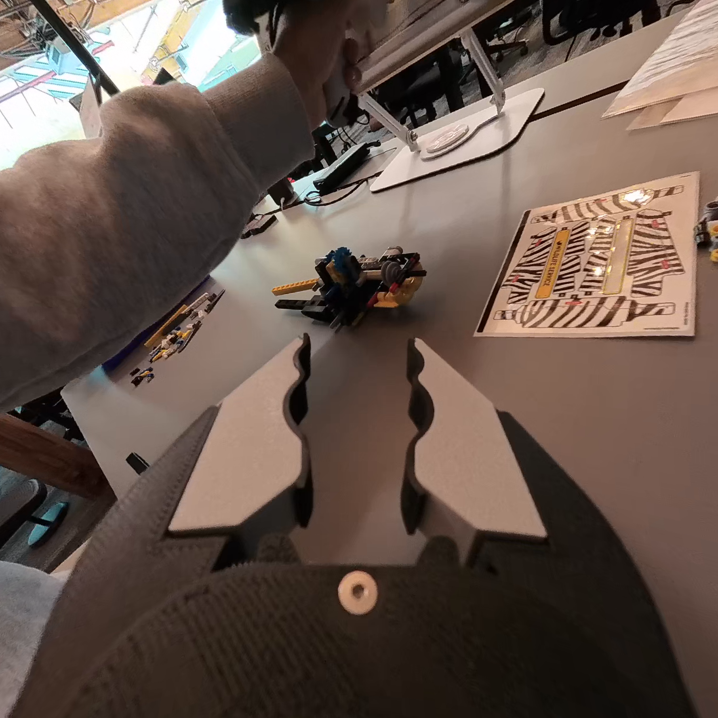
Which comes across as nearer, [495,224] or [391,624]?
[391,624]

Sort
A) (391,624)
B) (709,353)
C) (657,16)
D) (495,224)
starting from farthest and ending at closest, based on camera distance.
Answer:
(657,16)
(495,224)
(709,353)
(391,624)

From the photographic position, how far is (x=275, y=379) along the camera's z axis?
0.339 feet

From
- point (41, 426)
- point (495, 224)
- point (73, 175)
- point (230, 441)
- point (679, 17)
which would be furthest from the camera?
point (41, 426)

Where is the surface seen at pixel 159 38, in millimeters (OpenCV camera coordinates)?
(-3055, -4908, 5136)

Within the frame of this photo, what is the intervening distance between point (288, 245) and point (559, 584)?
59.0 cm

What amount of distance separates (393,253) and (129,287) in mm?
193

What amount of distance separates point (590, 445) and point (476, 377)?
0.227 ft

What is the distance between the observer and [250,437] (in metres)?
0.082

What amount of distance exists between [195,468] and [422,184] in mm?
468

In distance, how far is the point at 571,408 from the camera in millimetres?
158

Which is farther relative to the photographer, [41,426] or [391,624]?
[41,426]

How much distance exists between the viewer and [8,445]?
1.489 meters

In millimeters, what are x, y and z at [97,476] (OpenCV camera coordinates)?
(-1408, 632, 1745)

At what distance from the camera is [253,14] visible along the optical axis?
245 mm

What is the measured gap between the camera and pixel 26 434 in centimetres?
154.0

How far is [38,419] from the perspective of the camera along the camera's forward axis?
216.7 cm

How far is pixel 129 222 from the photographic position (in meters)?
0.204

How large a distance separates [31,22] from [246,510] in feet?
23.758

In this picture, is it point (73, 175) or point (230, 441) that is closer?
point (230, 441)

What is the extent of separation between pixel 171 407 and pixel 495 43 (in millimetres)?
4906

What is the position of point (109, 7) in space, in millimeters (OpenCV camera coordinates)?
(-3480, -4908, 4697)

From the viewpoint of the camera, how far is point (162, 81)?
2.137m
